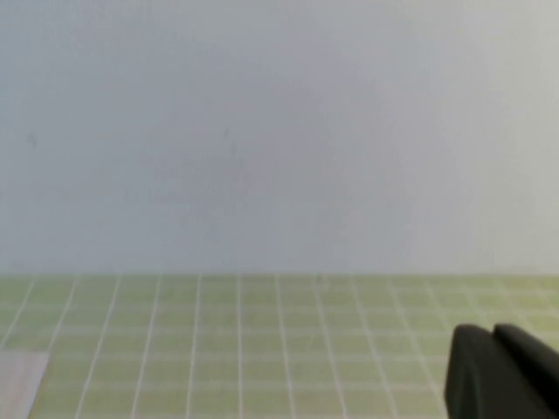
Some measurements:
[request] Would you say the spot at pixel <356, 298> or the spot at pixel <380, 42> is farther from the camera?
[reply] spot at pixel <356, 298>
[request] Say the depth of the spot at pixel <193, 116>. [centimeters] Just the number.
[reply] 50.7
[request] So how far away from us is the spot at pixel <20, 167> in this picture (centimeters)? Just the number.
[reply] 51.9
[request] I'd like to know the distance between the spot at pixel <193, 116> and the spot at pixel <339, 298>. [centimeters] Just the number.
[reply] 24.9
